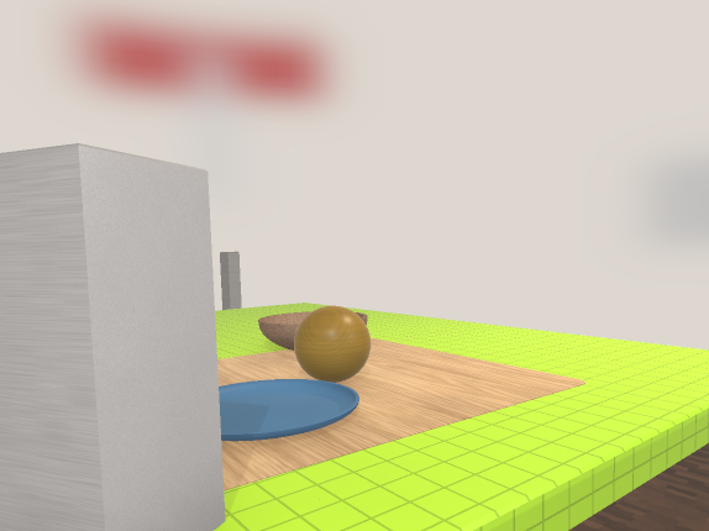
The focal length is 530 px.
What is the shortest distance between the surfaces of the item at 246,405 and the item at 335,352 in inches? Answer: 0.4 inches.
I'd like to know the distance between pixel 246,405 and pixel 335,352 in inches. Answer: 3.2 inches.
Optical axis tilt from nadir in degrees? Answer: 89 degrees.
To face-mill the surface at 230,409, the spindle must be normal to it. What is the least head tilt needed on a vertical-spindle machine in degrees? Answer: 0 degrees.
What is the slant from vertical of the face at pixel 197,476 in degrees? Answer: 0 degrees.
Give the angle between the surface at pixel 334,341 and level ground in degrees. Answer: 77 degrees.
